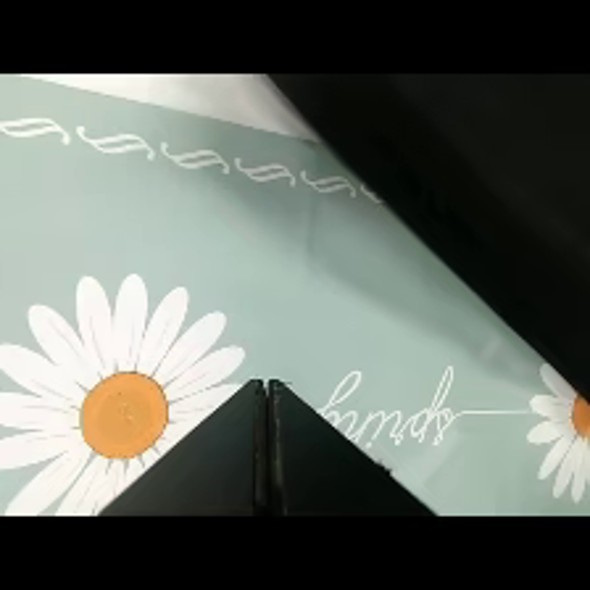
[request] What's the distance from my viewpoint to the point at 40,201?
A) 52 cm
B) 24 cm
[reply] B
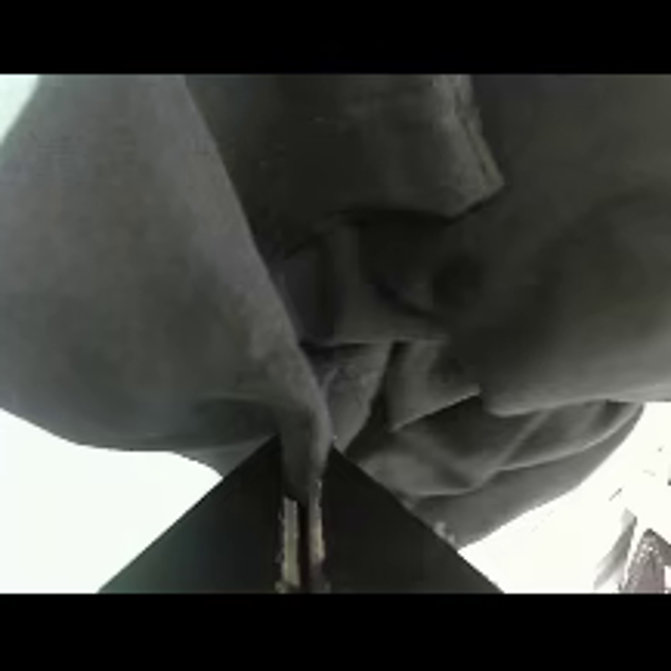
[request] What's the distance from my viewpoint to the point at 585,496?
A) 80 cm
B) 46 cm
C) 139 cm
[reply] B
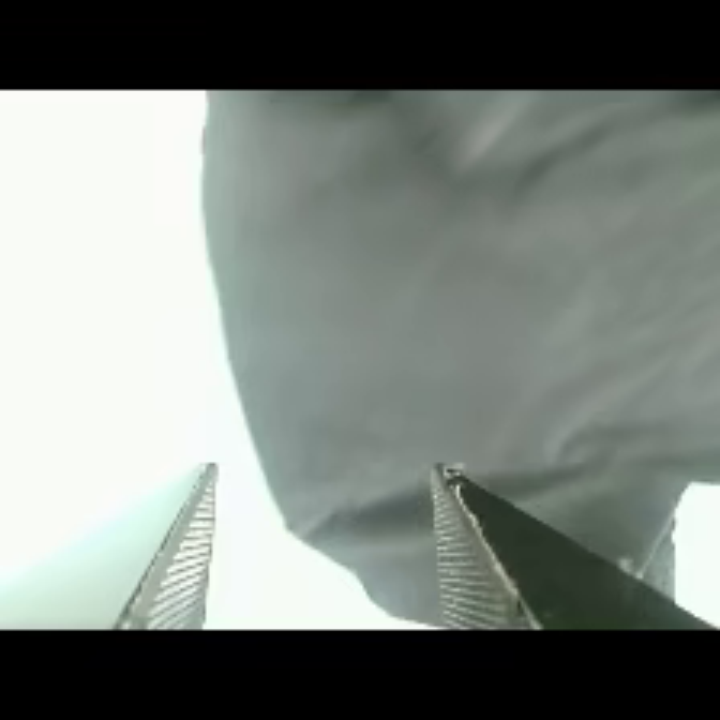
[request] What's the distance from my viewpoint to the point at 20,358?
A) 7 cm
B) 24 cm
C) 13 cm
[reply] B
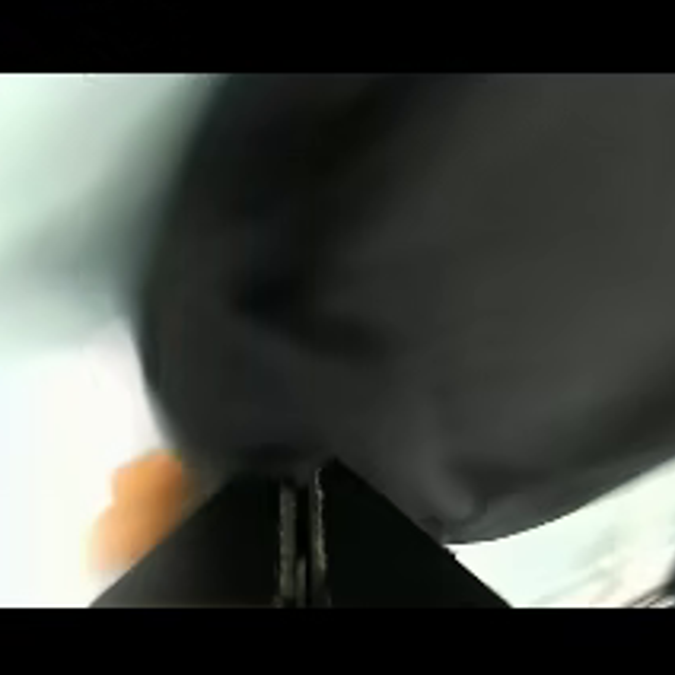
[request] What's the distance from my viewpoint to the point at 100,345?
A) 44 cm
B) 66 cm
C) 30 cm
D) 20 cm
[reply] D
